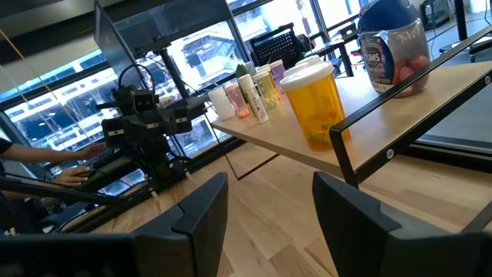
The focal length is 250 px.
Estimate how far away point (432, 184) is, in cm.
33.2
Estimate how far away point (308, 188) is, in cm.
43.7
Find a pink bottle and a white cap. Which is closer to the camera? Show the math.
Pink bottle: pixel (233, 91), depth ≈ 44.5 cm
White cap: pixel (310, 75), depth ≈ 19.1 cm
Comparison: 19.1 < 44.5
Closer to the camera: white cap
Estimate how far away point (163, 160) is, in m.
0.72
